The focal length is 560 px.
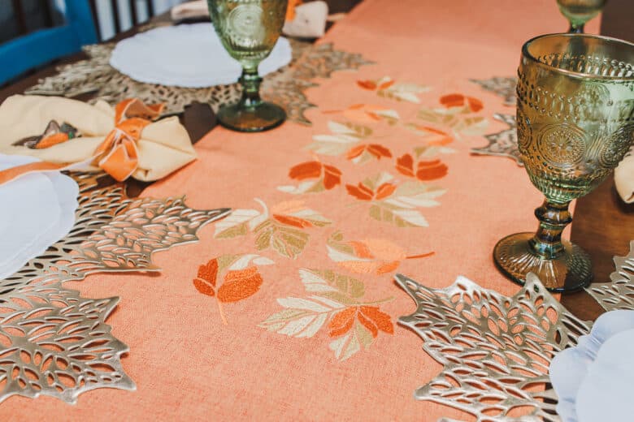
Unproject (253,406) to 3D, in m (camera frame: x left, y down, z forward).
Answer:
(0.05, 0.14, 0.41)

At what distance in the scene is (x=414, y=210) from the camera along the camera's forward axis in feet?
2.14

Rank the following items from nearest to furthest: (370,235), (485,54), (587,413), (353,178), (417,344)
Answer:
1. (587,413)
2. (417,344)
3. (370,235)
4. (353,178)
5. (485,54)

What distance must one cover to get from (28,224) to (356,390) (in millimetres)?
381

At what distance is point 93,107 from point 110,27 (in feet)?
8.83

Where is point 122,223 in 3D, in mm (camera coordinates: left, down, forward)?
(210, 14, 602)

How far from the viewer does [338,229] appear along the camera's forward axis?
2.02 ft

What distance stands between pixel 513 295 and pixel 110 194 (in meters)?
0.45

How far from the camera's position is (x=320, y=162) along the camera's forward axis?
75 centimetres

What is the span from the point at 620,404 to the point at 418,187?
0.37 metres

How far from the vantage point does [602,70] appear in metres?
0.55

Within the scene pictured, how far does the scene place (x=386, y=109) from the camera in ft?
3.00

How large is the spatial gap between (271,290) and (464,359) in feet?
0.60

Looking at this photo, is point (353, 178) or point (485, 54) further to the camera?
point (485, 54)

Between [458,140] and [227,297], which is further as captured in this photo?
[458,140]

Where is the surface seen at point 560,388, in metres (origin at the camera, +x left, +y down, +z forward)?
(-0.18, 0.13, 0.41)

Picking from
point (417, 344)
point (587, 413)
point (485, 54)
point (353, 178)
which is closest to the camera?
point (587, 413)

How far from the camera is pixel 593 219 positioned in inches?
25.2

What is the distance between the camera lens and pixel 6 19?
170 centimetres

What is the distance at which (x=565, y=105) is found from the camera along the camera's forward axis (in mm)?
453

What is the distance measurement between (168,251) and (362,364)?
0.78 ft

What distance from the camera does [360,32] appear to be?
4.17 feet
